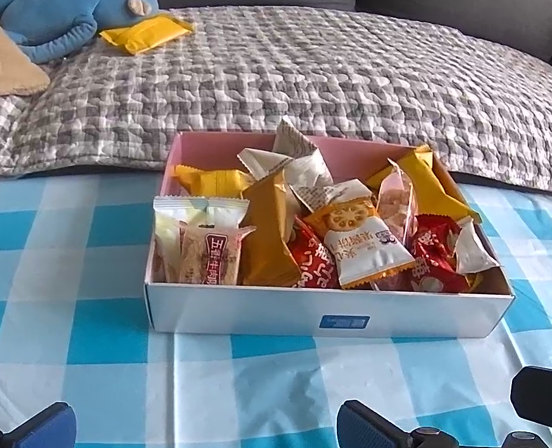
- Could you figure out which of the point at (42, 178) and the point at (80, 232) is farther away? Return JSON.
- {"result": "point at (42, 178)"}
- Distance of the box at (323, 315) from camera < 16 cm? Return JSON.
- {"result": false}
- What's the depth to the point at (53, 192) (cm)? Return JSON.
- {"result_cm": 38.7}
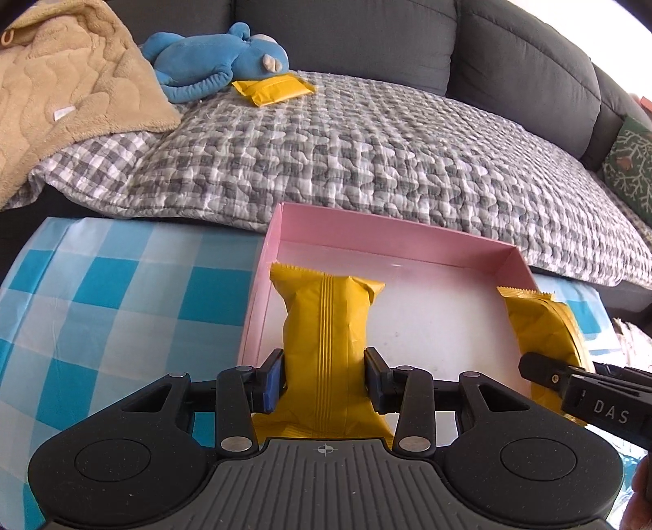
- Could you figure out which of the blue-and-white checked cloth at (122, 301) and the open pink box at (390, 239) is farther away? Return JSON.
- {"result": "open pink box"}
- Distance of the blue plush toy at (215, 61) from camera < 100 cm? Return JSON.
- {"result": true}
- What's the depth to the point at (396, 507) (cm)? Return JSON.
- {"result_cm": 4.2}
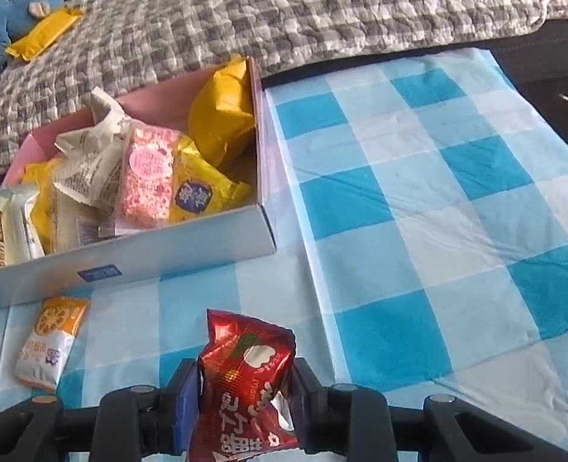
- Could you figure out which of the red packet at (242, 392) and the point at (32, 350) is farther away? Return JSON.
- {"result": "point at (32, 350)"}
- Distance of the point at (158, 414) from camera < 4 cm? Return JSON.
- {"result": false}
- What's the depth to the point at (363, 53) (cm)? Return JSON.
- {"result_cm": 41.5}
